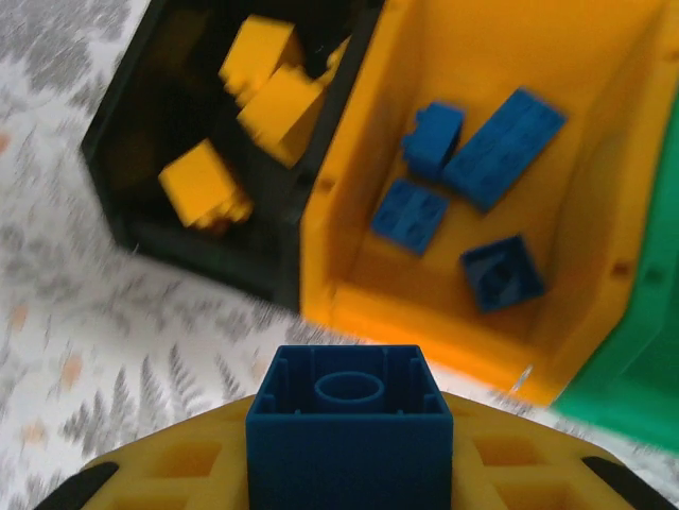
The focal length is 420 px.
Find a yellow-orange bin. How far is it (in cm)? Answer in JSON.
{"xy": [599, 58], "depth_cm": 19.9}
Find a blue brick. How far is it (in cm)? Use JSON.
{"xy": [350, 424], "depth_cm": 6.1}
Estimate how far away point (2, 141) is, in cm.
31.1
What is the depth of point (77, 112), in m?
0.304
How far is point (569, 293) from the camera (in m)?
0.172
